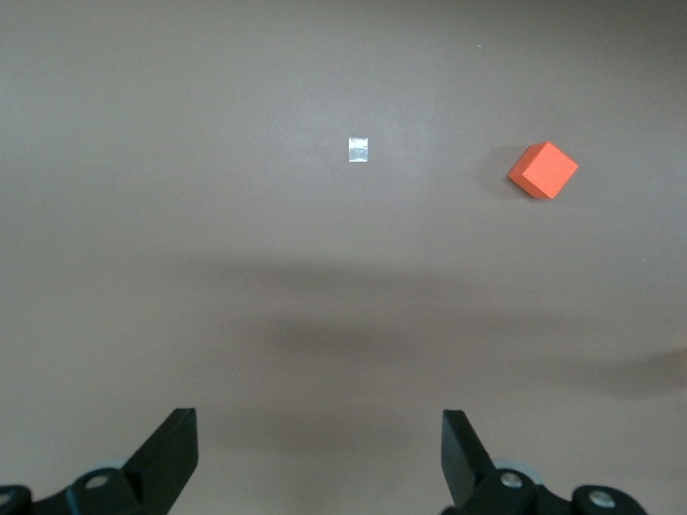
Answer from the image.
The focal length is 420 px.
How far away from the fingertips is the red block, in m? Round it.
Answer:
0.44
